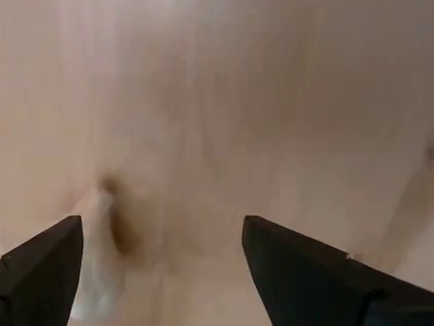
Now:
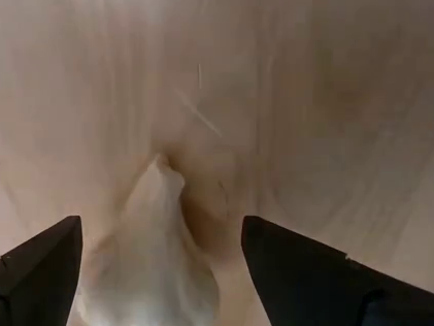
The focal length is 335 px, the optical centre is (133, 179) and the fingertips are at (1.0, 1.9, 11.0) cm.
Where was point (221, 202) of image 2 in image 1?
[140, 222]
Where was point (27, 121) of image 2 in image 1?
[18, 137]
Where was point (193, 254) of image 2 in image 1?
[115, 257]
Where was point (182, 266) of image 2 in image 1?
[106, 266]
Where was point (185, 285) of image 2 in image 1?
[104, 281]
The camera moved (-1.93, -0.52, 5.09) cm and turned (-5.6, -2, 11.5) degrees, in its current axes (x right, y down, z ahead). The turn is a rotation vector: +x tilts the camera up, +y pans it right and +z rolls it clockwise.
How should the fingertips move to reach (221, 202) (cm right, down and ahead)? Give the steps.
Same point in image 1: (140, 222)
Lens distortion: small
Without the rotation = (140, 222) rotated by (5.6, 2, -11.5) degrees = (157, 186)
Disparity in x = 157 - 221 = -64 px
Pixels from centre = 157 - 133 = 24 px
Depth = (focal length · move right - pixels from centre · move ahead) / disparity = (335 · (-1.93) - 24 · 5.09) / (-64) = (-646.55 - 122.16) / (-64) = -768.71 / (-64) = 12.0 cm
Right of the camera = (x - centre x) · depth / focal length = (221 - 133) · 12.0 / 335 = 3.2 cm
Down from the camera = (y - centre y) · depth / focal length = (202 - 179) · 12.0 / 335 = 0.8 cm
From the fingertips = (right, down, depth) - fingertips = (3.2, 0.8, 12.0) - (1.0, 1.9, 11.0) = (2.2, -1.1, 1.0) cm
Between the fingers? maybe
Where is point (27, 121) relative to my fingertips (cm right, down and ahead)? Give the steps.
Same point in image 1: (18, 137)
Lens distortion: small
Without the rotation = (18, 137) rotated by (5.6, 2, -11.5) degrees = (20, 127)
Disparity in x = 20 - 27 = -7 px, too small to triangulate
Estimated depth ≈ 11.3 cm
Right of the camera = (x - centre x) · depth / focal length = (27 - 133) · 11.3 / 335 = -3.6 cm
Down from the camera = (y - centre y) · depth / focal length = (121 - 179) · 11.3 / 335 = -2.0 cm
From the fingertips = (right, down, depth) - fingertips = (-3.6, -2.0, 11.3) - (1.0, 1.9, 11.0) = (-4.6, -3.9, 0.3) cm
Between the fingers? no
